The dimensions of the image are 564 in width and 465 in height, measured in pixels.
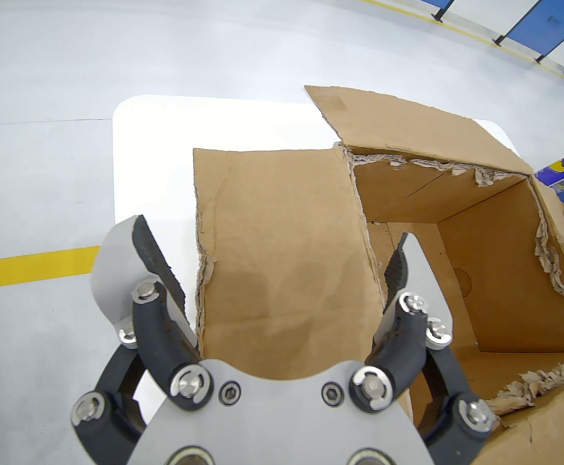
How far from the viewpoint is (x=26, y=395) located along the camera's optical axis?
658 millimetres

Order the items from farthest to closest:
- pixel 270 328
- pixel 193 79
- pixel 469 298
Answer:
pixel 193 79 → pixel 469 298 → pixel 270 328

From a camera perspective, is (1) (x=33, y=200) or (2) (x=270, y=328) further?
(1) (x=33, y=200)

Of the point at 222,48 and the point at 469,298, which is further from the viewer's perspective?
the point at 222,48

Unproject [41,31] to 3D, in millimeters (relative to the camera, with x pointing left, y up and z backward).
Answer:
(1269, 1055, -1094)

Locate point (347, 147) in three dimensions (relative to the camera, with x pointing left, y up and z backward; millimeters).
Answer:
(-56, 73, -207)

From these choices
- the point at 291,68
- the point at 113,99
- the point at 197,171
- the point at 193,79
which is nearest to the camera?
the point at 197,171

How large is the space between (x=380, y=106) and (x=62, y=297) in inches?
41.28

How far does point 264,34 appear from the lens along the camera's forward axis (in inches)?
62.24

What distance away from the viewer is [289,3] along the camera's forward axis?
182.4 centimetres

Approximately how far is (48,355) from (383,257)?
3.311ft

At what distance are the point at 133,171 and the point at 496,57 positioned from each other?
4.46 meters

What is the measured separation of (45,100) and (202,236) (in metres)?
1.44

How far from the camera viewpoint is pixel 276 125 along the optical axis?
0.40m

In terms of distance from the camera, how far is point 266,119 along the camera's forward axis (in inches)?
15.75

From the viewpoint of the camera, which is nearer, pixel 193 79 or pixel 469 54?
pixel 193 79

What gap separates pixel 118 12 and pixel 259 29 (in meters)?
0.87

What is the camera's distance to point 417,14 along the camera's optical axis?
2529mm

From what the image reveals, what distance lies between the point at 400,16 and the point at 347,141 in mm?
3293

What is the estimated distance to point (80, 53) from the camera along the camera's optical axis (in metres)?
1.12

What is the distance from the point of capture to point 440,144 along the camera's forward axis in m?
0.26

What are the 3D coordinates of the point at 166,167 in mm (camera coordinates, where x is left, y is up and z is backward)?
(153, 85, -314)

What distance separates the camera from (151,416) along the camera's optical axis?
0.21 meters
